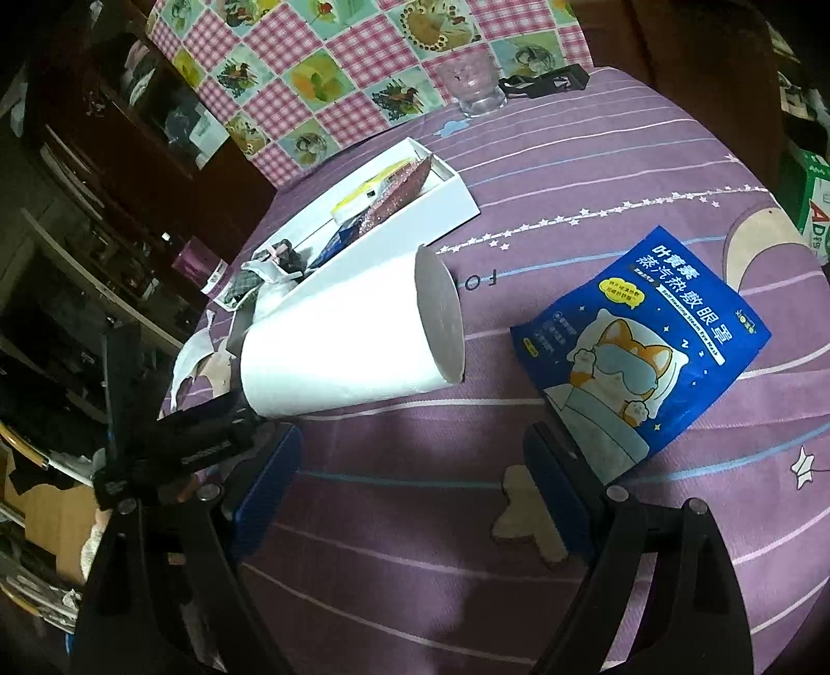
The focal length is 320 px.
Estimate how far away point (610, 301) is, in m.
0.14
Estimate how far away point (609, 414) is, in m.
0.12
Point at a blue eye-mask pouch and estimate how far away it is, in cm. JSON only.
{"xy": [638, 350], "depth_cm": 12.1}
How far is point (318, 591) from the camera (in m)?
0.14
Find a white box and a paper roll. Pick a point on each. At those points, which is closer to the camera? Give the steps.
White box: at (445, 204), depth ≈ 22.6 cm
Paper roll: at (384, 334), depth ≈ 14.5 cm
Compare the depths: 14.5 < 22.6
Closer to the camera: paper roll
